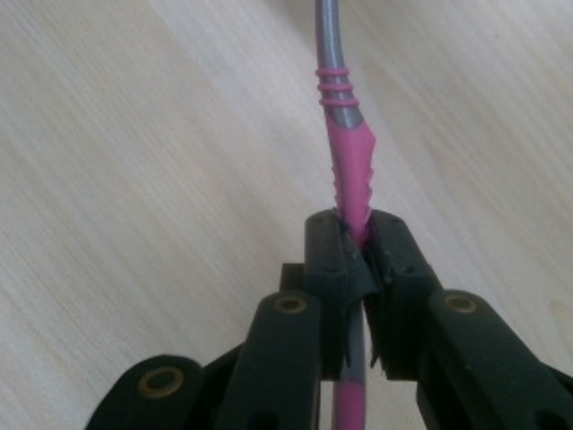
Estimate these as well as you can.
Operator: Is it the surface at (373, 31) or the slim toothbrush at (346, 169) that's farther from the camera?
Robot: surface at (373, 31)
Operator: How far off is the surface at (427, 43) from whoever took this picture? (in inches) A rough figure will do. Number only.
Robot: 7
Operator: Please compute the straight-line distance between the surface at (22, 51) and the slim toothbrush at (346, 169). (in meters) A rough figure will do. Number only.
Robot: 0.16
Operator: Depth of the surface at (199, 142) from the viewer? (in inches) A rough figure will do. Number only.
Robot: 7
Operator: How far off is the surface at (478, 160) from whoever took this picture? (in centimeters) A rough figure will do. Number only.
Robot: 19
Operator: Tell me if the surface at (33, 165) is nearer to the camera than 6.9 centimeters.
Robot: no
